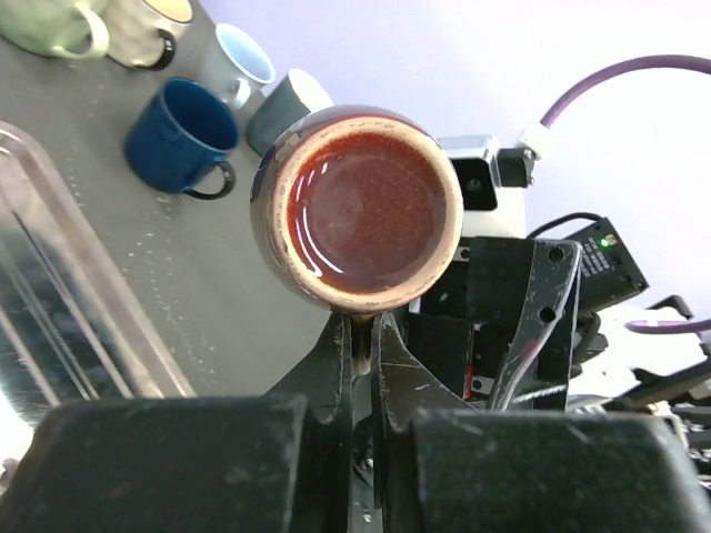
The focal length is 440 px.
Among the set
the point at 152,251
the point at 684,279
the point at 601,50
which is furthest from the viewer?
the point at 684,279

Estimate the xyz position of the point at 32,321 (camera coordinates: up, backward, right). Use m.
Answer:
(-0.038, -0.303, -0.232)

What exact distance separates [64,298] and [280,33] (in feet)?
1.945

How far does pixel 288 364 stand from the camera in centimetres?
47.5

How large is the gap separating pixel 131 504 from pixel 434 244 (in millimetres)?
84

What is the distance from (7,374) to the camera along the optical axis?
0.913ft

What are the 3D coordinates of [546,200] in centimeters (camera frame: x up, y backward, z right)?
(10.8, -69.5, 29.7)

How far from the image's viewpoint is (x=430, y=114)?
0.694 m

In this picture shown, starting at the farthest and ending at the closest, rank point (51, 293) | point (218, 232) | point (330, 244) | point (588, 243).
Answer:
1. point (218, 232)
2. point (51, 293)
3. point (588, 243)
4. point (330, 244)

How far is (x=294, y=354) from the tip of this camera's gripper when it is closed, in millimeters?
357

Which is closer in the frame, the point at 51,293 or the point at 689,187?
the point at 51,293

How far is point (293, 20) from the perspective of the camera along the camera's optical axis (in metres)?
0.719

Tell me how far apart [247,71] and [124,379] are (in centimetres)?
37.1

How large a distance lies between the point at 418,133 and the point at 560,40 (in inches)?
24.90

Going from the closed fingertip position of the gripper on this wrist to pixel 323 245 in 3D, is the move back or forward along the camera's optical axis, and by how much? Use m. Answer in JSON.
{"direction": "back", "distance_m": 0.045}

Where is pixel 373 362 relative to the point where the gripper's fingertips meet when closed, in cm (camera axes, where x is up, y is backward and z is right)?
(-0.3, 4.8, 0.2)

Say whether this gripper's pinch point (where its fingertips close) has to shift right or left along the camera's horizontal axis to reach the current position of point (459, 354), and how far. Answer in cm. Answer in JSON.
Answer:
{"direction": "right", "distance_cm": 5.6}

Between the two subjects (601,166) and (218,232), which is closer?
(218,232)

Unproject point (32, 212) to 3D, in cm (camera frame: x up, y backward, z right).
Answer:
(4.3, -33.9, -26.0)

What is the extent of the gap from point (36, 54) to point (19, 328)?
0.285 m

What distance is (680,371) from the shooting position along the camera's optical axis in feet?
1.557

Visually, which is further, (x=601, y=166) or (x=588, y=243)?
(x=601, y=166)

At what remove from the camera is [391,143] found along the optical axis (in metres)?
0.102

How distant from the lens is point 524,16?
603 millimetres

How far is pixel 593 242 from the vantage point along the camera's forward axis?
0.294 metres

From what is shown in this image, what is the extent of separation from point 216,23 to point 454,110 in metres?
0.427

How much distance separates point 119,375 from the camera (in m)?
0.331
